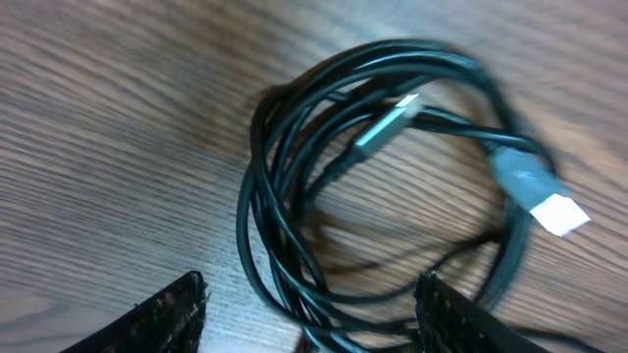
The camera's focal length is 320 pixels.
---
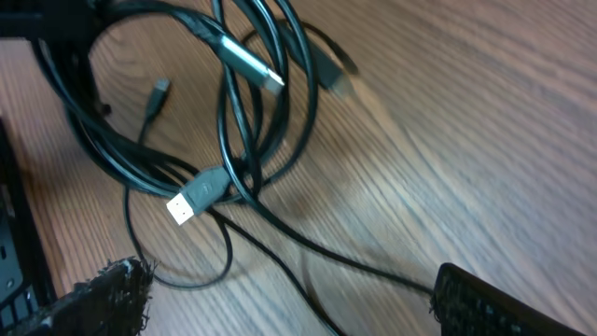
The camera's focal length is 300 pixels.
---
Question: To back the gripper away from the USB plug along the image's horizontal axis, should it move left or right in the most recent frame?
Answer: right

